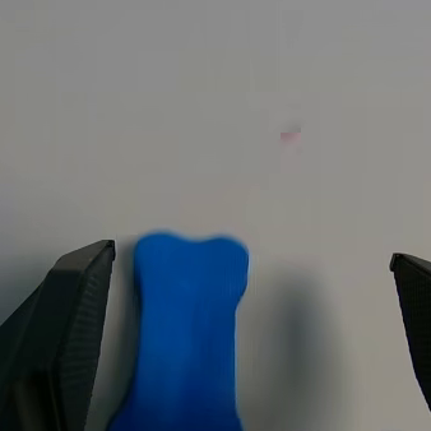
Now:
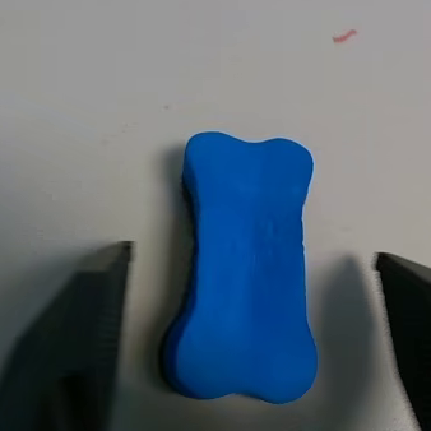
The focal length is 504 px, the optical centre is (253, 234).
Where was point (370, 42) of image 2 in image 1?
[310, 141]
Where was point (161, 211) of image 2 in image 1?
[115, 297]
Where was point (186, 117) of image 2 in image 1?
[141, 212]
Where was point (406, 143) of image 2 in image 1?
[341, 232]
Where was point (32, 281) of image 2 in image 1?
out of view
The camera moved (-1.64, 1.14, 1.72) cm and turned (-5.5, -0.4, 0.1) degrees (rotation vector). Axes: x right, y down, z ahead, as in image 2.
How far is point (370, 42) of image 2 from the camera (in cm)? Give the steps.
Same point in image 1: (310, 141)
Lens distortion: small
Corrected for the turn = (310, 141) rotated by (5.5, 0.4, -0.1) degrees = (315, 90)
Parallax in x = 315 - 370 = -55 px
Pixels from centre = 315 - 253 = 62 px
Depth = (focal length * move right - pixels from centre * move ahead) / parallax = (504 * (-1.64) - 62 * 1.72) / (-55) = (-826.56 - 106.64) / (-55) = -933.2 / (-55) = 17.0 cm
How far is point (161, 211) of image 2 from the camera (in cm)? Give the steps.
Same point in image 1: (115, 297)
Lens distortion: small
Corrected for the turn = (115, 297) rotated by (5.5, 0.4, -0.1) degrees = (120, 248)
Parallax in x = 120 - 161 = -41 px
Pixels from centre = 120 - 253 = -133 px
Depth = (focal length * move right - pixels from centre * move ahead) / parallax = (504 * (-1.64) - (-133) * 1.72) / (-41) = (-826.56 - (-228.76)) / (-41) = -597.8 / (-41) = 14.6 cm
